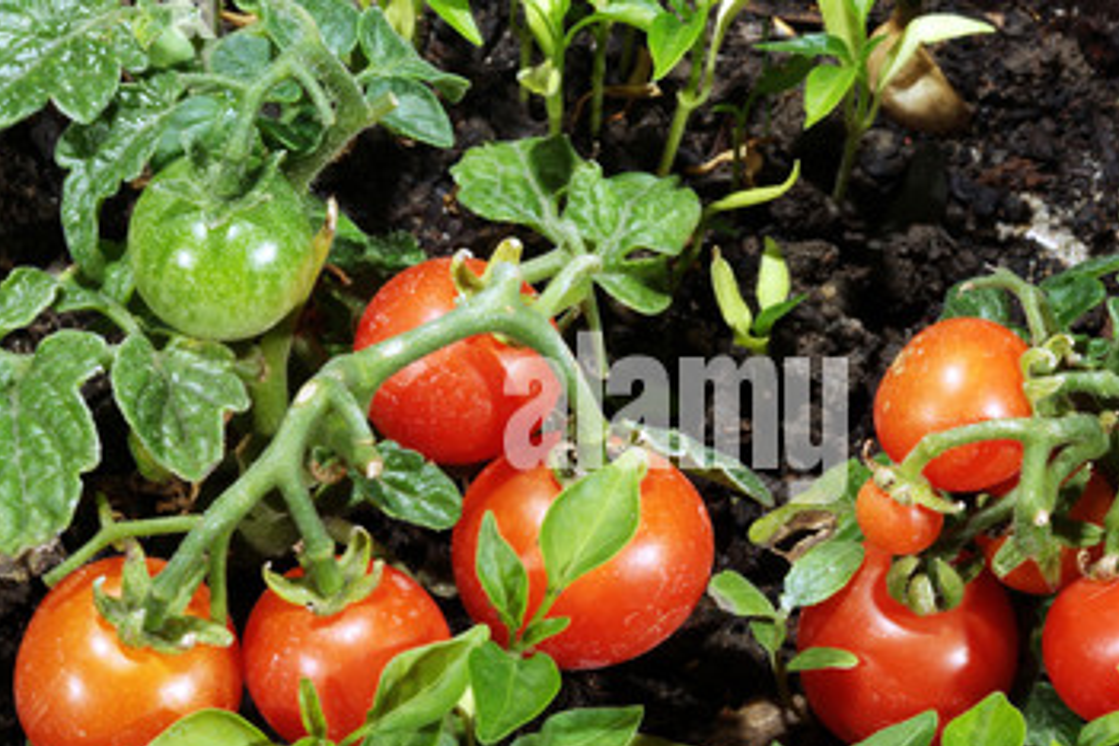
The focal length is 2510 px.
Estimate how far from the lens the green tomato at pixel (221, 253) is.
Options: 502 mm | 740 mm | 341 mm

341 mm

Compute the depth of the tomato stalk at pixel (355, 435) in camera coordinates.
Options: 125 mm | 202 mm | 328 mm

328 mm

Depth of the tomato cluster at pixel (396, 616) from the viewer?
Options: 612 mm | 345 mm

345 mm

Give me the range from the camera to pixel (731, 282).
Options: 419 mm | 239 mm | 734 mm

419 mm

